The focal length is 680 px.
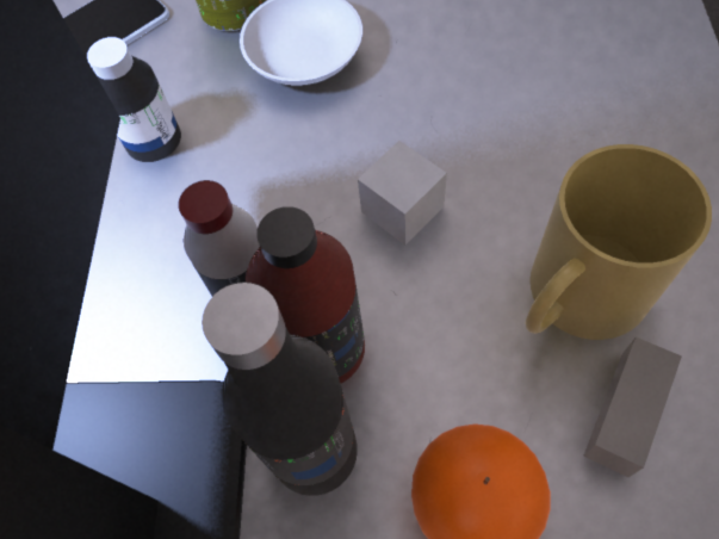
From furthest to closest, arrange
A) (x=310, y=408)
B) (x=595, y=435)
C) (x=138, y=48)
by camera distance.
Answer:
(x=138, y=48), (x=595, y=435), (x=310, y=408)

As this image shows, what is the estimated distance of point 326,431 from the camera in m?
0.341

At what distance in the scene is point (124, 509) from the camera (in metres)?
0.393

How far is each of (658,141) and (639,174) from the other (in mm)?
139

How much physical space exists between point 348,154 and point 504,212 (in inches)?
5.48

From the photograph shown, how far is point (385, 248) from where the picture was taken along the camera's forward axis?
534 millimetres

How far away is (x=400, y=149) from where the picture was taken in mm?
519

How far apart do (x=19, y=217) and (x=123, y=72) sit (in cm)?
21.2

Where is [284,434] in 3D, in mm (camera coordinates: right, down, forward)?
(-35, 78, 322)

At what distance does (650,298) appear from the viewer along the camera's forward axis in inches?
17.16

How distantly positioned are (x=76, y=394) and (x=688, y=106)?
1.757 ft

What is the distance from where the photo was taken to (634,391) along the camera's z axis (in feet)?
1.441

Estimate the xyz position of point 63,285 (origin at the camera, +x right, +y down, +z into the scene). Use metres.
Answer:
(-0.167, 0.009, 0.381)

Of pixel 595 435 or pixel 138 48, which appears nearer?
pixel 595 435

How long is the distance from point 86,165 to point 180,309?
0.147 metres

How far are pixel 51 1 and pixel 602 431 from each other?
41.1 cm

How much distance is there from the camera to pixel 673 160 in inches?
16.60

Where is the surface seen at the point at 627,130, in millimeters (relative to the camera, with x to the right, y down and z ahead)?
(222, -115, 570)

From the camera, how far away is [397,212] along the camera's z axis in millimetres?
501

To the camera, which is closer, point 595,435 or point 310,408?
point 310,408

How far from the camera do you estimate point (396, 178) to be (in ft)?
1.665

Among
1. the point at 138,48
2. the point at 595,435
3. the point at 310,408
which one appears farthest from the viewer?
the point at 138,48
